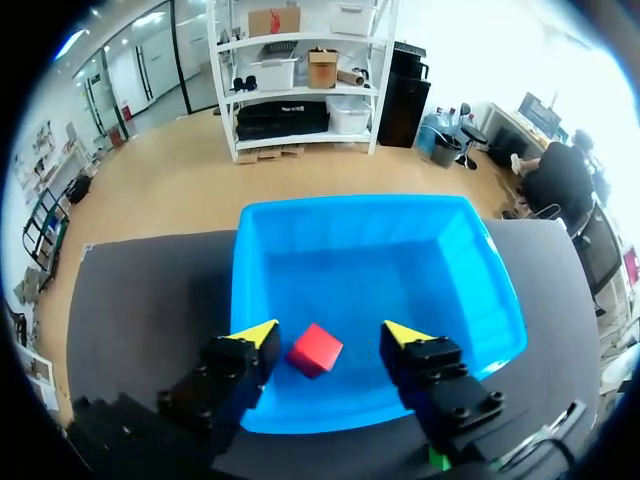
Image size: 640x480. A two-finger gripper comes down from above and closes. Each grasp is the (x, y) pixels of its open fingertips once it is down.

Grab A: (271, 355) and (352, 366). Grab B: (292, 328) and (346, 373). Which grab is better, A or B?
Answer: B

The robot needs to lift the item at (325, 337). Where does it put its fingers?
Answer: [[289, 334], [338, 376]]

